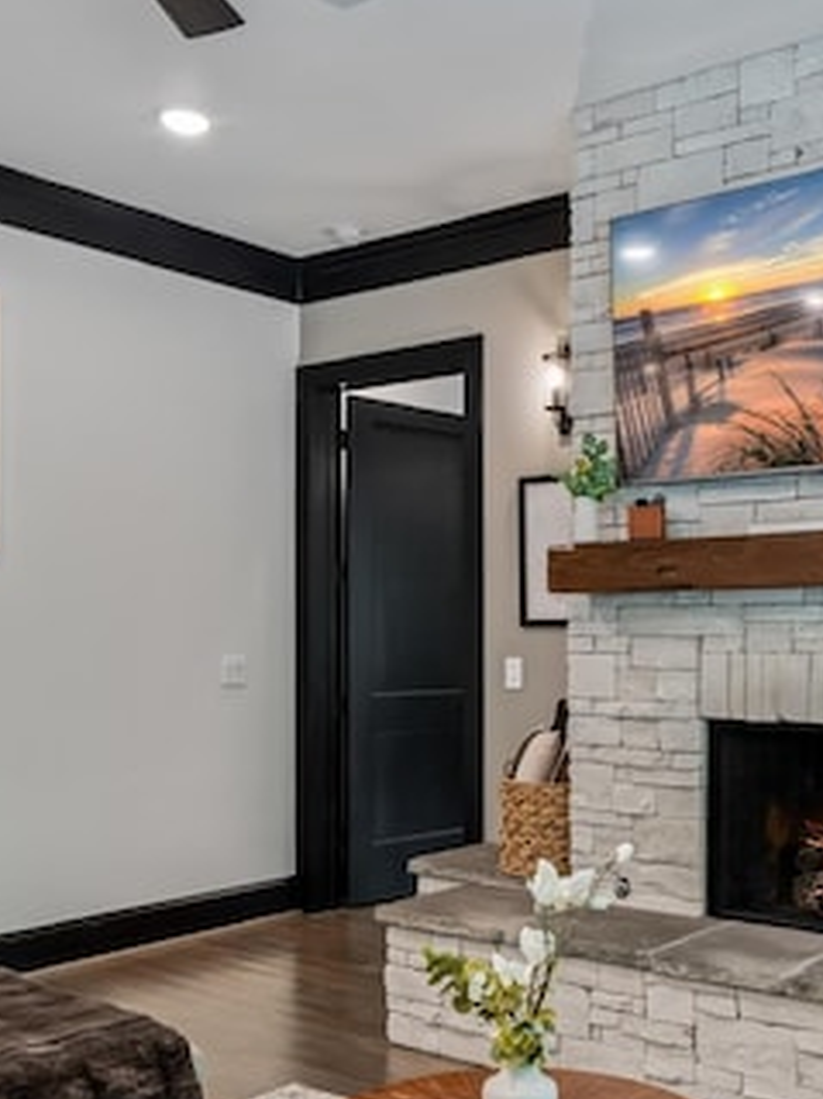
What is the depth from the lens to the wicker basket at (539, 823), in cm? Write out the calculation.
Opposite edges: (523, 780), (523, 878)
Real size across the view ~ 33.6 cm
Size in pixels = 878 - 780 = 98 px
Focal length ~ 1270 px
Depth = focal length * real size / size in pixels = 1270 * 33.6 / 98 = 435.4 cm
